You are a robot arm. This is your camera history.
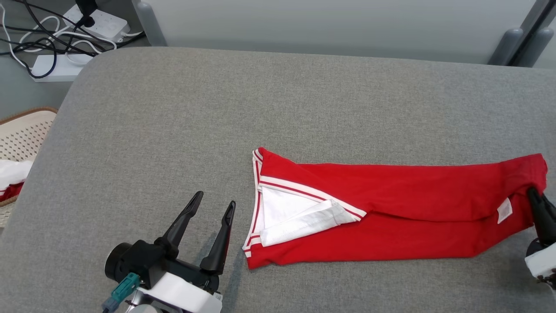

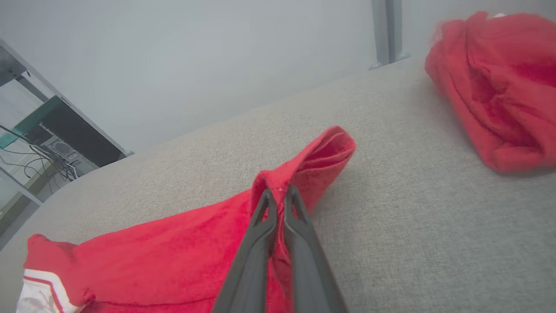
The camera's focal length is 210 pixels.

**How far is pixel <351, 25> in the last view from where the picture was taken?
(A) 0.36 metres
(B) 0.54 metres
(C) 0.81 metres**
(B)

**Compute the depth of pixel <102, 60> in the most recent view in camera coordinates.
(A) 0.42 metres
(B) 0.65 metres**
(B)

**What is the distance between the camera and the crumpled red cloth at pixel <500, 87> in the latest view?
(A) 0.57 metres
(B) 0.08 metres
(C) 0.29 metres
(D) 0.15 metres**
(D)

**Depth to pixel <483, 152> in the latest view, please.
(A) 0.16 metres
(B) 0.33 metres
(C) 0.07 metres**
(A)

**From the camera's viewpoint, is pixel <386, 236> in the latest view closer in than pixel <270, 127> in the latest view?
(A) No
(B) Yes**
(B)

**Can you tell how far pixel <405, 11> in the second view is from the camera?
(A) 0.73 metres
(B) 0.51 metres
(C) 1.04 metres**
(B)

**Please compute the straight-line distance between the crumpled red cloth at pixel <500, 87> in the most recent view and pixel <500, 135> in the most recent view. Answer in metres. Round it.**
0.03 metres

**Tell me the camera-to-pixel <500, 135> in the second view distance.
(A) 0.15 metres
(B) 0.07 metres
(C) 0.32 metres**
(A)

